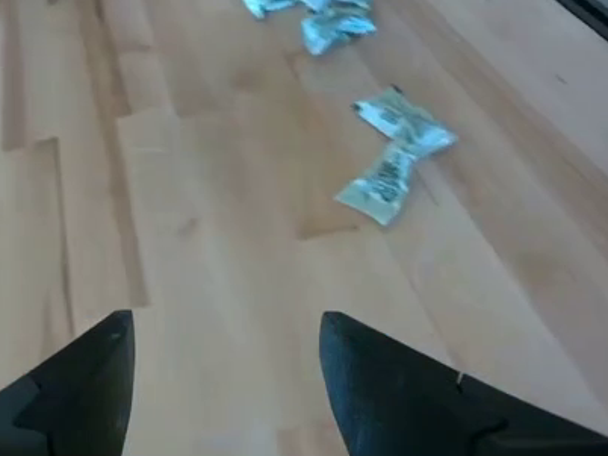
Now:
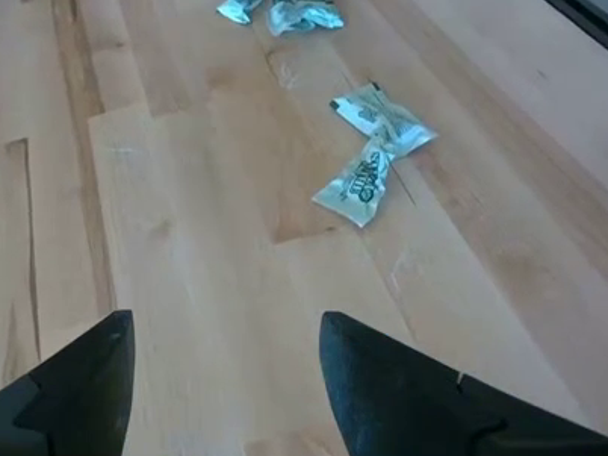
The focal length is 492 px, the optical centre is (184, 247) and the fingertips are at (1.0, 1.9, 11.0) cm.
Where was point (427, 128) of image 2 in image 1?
[447, 130]
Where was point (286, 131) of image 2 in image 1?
[310, 132]
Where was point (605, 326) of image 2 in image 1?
out of view
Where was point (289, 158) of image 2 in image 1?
[313, 159]
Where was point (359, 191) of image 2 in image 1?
[382, 191]
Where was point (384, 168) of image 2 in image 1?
[406, 169]
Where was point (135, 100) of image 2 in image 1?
[161, 102]
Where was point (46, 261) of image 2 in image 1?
[79, 256]
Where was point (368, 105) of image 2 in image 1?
[390, 107]
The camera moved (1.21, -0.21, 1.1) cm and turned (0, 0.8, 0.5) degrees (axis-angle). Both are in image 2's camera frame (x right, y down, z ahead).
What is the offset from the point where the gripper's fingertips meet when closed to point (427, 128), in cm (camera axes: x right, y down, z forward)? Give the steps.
In image 1: (447, 130)
Lens distortion: small, but the point shifts too little to triangulate reliably
Depth by eye ≈ 27.2 cm
Right of the camera = (x - centre x) × depth / focal length = (427 - 184) × 27.2 / 492 = 13.4 cm
Down from the camera = (y - centre y) × depth / focal length = (128 - 247) × 27.2 / 492 = -6.6 cm
Offset = (right, down, depth) - fingertips = (13.4, -6.6, 27.2) - (1.0, 1.9, 11.0) = (12.4, -8.5, 16.2) cm
Between the fingers? no
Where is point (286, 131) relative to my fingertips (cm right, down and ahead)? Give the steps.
In image 1: (310, 132)
Lens distortion: small
With the camera's turn undone = (310, 132) rotated by (0, -0.8, -0.5) degrees = (302, 131)
Shift in x = 302 - 286 = 16 px
Pixels from centre = 302 - 184 = 118 px
Depth = (focal length × move right - pixels from centre × move ahead) / shift = (492 × 1.21 - 118 × 1.1) / 16 = (595.32 - 129.8) / 16 = 465.52 / 16 = 29.1 cm
Right of the camera = (x - centre x) × depth / focal length = (286 - 184) × 29.1 / 492 = 6.0 cm
Down from the camera = (y - centre y) × depth / focal length = (131 - 247) × 29.1 / 492 = -6.9 cm
Offset = (right, down, depth) - fingertips = (6.0, -6.9, 29.1) - (1.0, 1.9, 11.0) = (5.0, -8.8, 18.1) cm
Between the fingers? no
